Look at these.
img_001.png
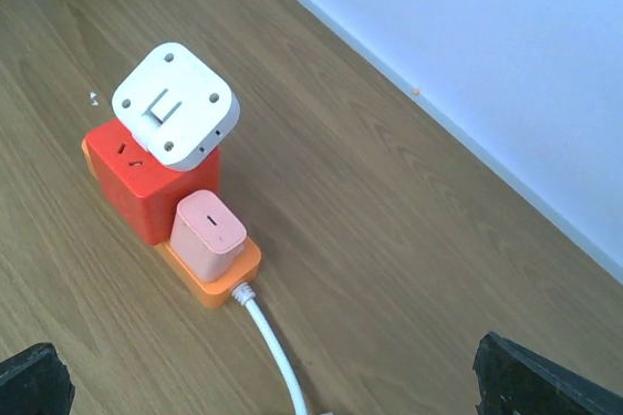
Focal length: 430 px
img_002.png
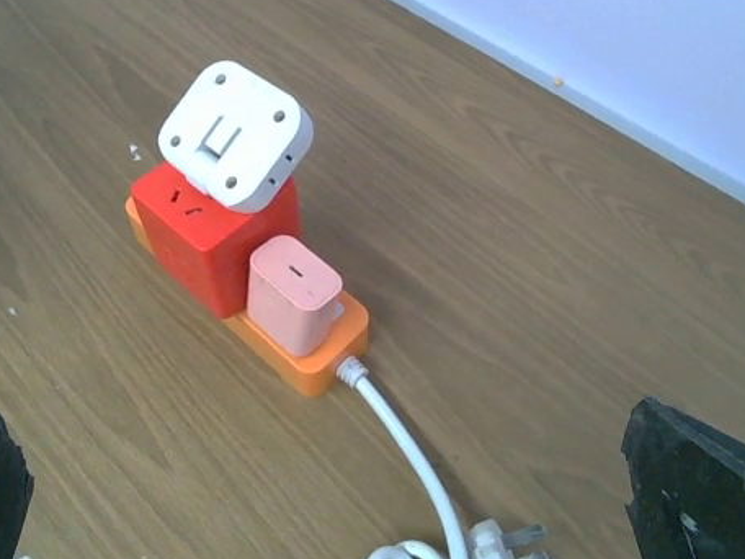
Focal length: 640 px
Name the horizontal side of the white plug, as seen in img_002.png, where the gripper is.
right

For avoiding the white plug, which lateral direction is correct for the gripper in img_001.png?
right

